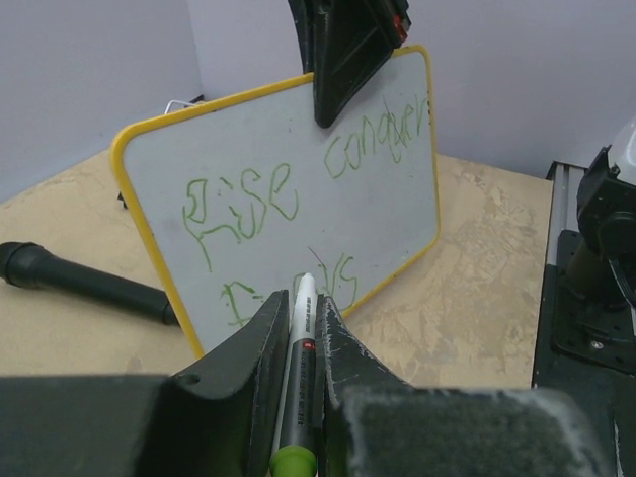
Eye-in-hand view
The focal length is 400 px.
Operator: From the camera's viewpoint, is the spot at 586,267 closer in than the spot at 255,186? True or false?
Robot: False.
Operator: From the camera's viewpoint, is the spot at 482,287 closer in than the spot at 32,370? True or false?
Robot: False.
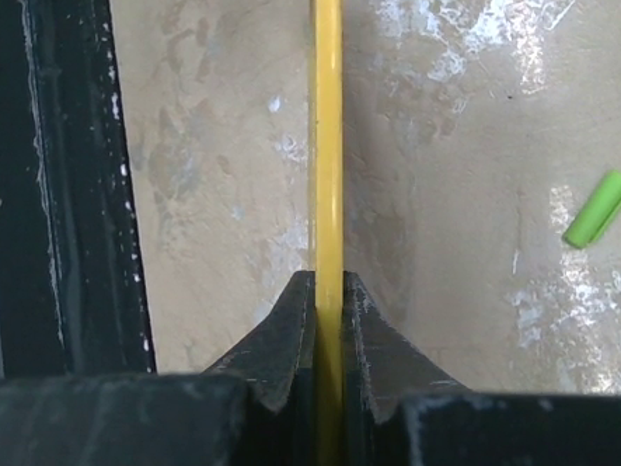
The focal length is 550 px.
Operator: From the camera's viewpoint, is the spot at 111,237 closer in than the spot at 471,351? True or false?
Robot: False.
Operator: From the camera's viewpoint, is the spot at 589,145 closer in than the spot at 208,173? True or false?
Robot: True.
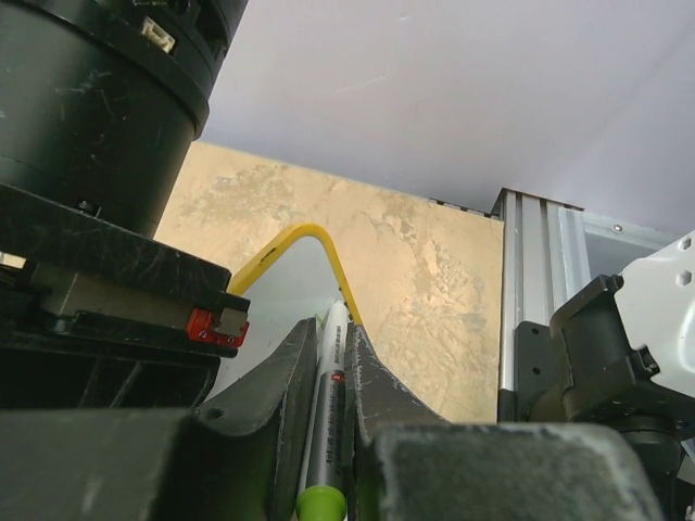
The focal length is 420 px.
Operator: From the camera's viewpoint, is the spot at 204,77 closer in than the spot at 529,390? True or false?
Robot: True.
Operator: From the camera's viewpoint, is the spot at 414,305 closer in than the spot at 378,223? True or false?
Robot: True.
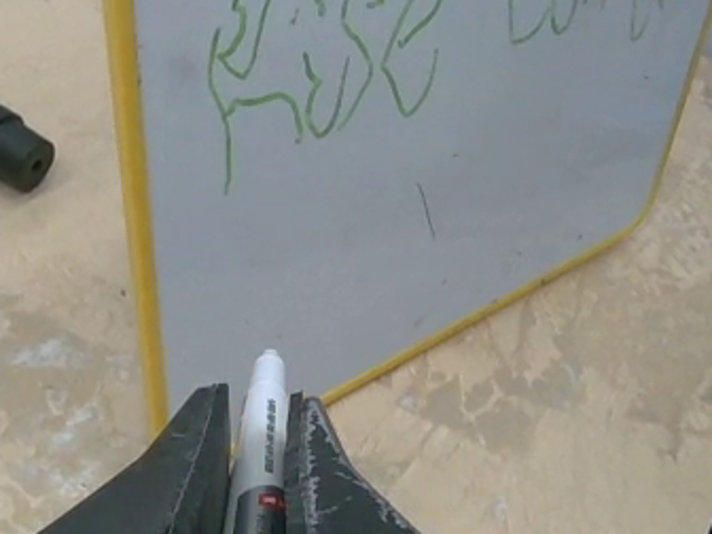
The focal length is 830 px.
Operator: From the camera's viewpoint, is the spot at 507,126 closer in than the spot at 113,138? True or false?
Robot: True.
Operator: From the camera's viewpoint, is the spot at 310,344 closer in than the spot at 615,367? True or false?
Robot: True.
